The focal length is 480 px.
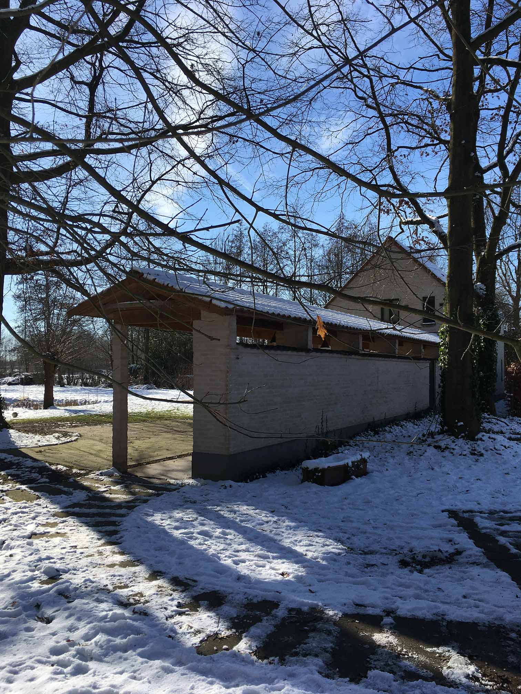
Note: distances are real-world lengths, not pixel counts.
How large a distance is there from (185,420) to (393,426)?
7404 millimetres

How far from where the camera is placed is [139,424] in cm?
1566

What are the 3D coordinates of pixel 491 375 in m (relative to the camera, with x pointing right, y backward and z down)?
(6.99, -14.52, 0.86)

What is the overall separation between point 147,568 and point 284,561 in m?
1.32

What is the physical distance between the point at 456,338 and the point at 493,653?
841cm

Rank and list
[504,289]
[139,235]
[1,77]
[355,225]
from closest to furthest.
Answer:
[139,235], [355,225], [1,77], [504,289]

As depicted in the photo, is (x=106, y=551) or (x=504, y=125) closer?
(x=106, y=551)

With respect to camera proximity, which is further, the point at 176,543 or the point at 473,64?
the point at 473,64

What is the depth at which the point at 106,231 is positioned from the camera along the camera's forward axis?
2.57 metres

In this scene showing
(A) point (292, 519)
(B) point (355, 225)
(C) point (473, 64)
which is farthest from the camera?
(C) point (473, 64)

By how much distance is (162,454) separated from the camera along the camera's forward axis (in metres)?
10.3

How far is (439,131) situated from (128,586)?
13872mm

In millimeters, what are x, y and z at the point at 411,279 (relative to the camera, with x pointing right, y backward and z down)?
(7035, -22422, -3144)

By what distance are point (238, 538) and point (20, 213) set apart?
4102mm

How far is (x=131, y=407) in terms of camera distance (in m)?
20.3

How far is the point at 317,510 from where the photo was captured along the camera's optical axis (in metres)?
6.60

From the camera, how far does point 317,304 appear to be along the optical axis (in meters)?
6.89

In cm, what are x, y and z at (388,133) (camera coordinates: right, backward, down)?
(236, -886, -394)

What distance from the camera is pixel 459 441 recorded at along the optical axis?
35.0 ft

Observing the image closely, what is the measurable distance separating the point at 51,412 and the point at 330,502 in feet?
47.6

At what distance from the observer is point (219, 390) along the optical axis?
757 cm

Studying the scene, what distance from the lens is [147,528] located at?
552 centimetres

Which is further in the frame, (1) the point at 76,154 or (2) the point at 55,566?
(2) the point at 55,566
